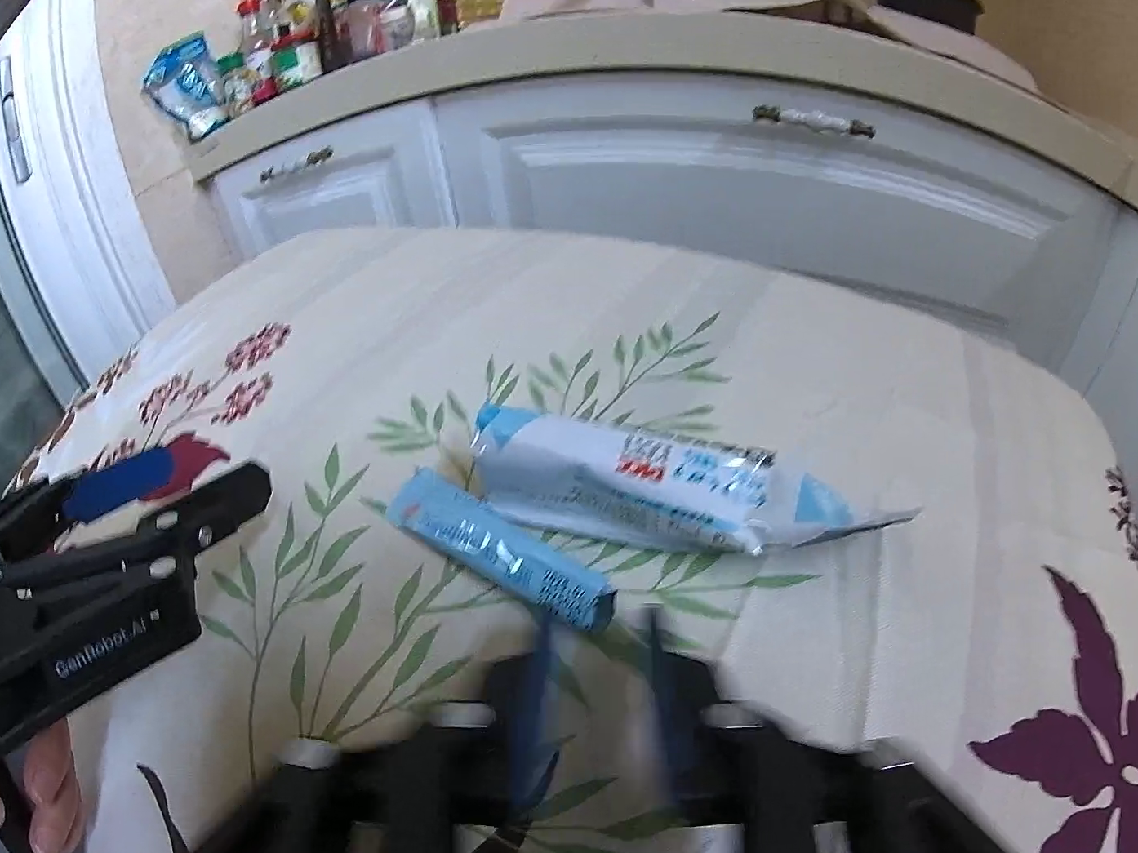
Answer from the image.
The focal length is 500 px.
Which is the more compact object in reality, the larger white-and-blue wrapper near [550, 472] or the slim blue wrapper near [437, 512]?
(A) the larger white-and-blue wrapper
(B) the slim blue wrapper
(B) the slim blue wrapper
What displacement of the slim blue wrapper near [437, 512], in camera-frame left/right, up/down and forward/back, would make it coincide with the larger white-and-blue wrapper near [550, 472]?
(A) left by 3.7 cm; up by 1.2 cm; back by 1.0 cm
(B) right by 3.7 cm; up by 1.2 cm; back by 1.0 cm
(B) right by 3.7 cm; up by 1.2 cm; back by 1.0 cm
